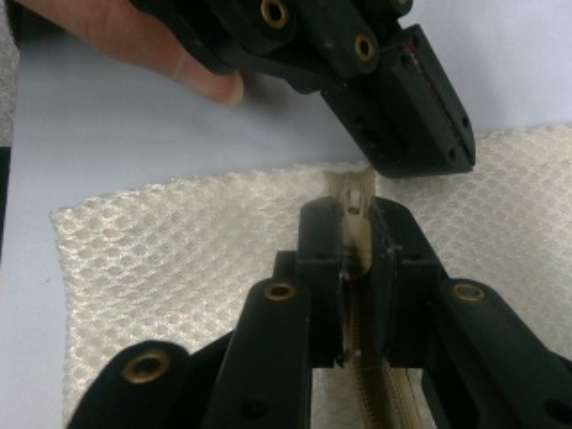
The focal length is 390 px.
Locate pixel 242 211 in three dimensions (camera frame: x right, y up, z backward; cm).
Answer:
(-1.3, 0.1, -12.0)

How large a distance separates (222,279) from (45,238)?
5.9cm

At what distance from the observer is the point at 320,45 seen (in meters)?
0.072

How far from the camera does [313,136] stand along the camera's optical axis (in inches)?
5.11

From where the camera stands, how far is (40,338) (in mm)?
117

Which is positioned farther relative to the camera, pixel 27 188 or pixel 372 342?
pixel 27 188

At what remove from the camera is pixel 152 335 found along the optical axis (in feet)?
0.368

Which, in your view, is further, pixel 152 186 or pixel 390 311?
pixel 152 186

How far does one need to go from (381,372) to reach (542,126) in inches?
3.89

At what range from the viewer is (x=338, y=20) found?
7.1cm

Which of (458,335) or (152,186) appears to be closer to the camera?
(458,335)

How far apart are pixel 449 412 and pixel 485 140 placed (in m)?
0.090

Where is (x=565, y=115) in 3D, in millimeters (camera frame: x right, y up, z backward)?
(95, 34, -125)

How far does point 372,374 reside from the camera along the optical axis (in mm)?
90

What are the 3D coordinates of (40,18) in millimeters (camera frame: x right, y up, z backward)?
(-94, 75, -154)

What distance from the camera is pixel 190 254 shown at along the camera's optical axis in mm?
117

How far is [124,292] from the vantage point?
0.117 m

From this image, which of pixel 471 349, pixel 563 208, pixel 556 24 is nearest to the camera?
pixel 471 349

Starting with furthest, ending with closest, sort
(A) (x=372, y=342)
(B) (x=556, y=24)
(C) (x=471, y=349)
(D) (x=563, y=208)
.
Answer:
1. (B) (x=556, y=24)
2. (D) (x=563, y=208)
3. (A) (x=372, y=342)
4. (C) (x=471, y=349)

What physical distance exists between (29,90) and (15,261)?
0.063 meters

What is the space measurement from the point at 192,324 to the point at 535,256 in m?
0.102

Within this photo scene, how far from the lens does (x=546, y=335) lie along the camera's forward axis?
103 millimetres

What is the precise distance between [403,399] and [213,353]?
4.9 centimetres
